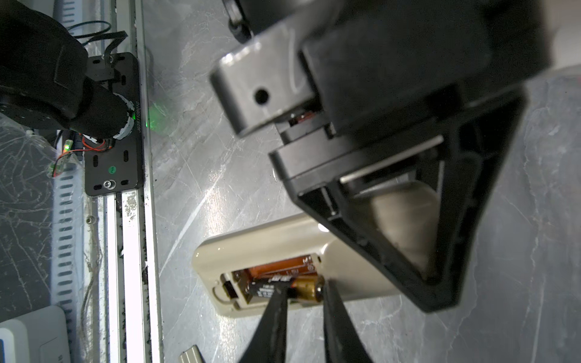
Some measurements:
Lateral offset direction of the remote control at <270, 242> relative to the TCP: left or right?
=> left
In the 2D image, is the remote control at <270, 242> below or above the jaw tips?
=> above
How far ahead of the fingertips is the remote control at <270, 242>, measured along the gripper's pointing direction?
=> 13 mm
